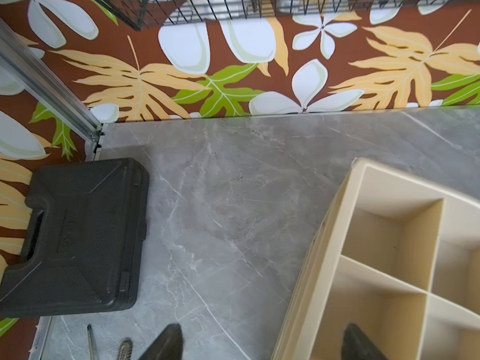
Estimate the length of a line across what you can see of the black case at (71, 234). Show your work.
Actual size ≈ 22.8 cm
Opposite edges: (67, 313), (76, 163)
Apparent size = √((76 − 67)² + (313 − 163)²) = 150 px
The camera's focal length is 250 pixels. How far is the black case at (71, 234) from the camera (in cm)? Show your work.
Depth = focal length × actual size ÷ apparent size = 250 × 22.8 ÷ 150 = 38.0 cm
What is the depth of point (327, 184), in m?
0.455
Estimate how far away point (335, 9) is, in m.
0.354
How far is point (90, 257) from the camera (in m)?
0.373
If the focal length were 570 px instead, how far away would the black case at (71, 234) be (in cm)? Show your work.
Depth = focal length × actual size ÷ apparent size = 570 × 22.8 ÷ 150 = 86.6 cm
